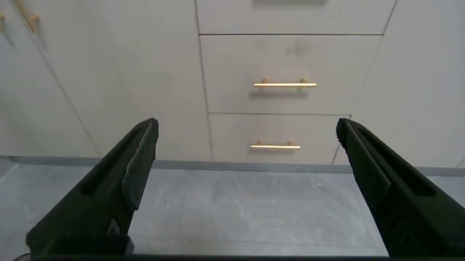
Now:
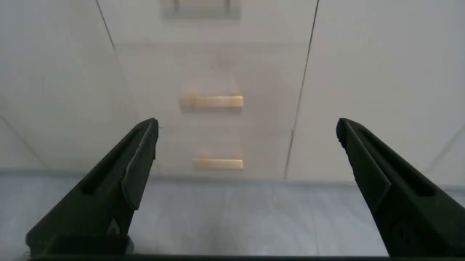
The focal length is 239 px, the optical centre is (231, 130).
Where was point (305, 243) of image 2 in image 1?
[354, 224]
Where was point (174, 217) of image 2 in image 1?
[226, 203]
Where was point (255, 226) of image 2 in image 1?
[304, 210]
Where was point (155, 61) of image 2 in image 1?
[236, 49]
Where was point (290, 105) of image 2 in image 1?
[354, 91]
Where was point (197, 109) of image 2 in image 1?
[265, 95]
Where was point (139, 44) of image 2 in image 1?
[225, 32]
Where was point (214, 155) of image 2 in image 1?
[271, 141]
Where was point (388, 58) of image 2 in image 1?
[451, 46]
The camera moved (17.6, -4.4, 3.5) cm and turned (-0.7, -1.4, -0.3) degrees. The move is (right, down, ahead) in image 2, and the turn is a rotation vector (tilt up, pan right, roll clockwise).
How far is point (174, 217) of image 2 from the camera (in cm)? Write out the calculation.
In image 1: (226, 203)
Lens distortion: small
With the camera's turn undone = (226, 203) rotated by (0.7, 1.4, 0.3) degrees = (231, 200)
Parallax in x = 231 - 174 = 57 px
Pixels from centre = 231 - 231 = 0 px
Depth = (focal length * move right - pixels from centre * move ahead) / parallax = (239 * 17.6 - 0 * 3.5) / 57 = (4206.4 - 0) / 57 = 4206.4 / 57 = 73.8 cm
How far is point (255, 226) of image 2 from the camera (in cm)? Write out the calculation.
In image 1: (304, 210)
Lens distortion: small
With the camera's turn undone = (304, 210) rotated by (0.7, 1.4, 0.3) degrees = (310, 208)
Parallax in x = 310 - 255 = 55 px
Pixels from centre = 310 - 231 = 79 px
Depth = (focal length * move right - pixels from centre * move ahead) / parallax = (239 * 17.6 - 79 * 3.5) / 55 = (4206.4 - 276.5) / 55 = 3929.9 / 55 = 71.5 cm
